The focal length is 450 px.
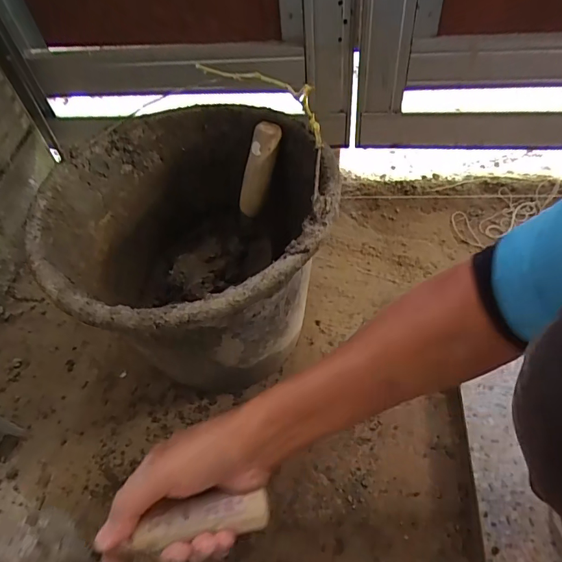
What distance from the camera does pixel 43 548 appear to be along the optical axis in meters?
0.362

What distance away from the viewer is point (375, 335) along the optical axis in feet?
1.239

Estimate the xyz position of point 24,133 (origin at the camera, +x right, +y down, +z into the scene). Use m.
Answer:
(-0.449, -0.258, 0.783)

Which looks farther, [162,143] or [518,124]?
[518,124]

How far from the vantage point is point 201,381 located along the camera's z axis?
23.50 inches

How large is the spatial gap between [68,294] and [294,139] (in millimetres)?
307

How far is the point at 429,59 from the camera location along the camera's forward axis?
69.1cm

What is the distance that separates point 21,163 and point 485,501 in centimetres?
84.7

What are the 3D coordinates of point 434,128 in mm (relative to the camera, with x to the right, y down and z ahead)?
(268, -267, 782)

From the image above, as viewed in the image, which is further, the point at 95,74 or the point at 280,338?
the point at 95,74

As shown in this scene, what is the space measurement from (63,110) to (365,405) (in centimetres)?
80.8

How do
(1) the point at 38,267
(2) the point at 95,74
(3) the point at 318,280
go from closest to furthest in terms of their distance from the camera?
(1) the point at 38,267, (3) the point at 318,280, (2) the point at 95,74

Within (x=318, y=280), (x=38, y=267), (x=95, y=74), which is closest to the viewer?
(x=38, y=267)

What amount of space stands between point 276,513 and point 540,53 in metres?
0.744

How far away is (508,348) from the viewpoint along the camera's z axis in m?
0.377

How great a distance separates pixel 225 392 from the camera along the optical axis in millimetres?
604

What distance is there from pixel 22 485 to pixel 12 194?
0.468m

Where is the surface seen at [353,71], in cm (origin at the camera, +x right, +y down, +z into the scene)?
(11.9, -34.3, 73.2)

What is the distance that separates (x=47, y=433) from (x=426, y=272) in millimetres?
587

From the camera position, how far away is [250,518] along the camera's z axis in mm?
356

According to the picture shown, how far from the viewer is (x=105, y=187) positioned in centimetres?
55.8

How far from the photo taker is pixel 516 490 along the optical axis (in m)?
0.463

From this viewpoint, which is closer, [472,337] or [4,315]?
[472,337]
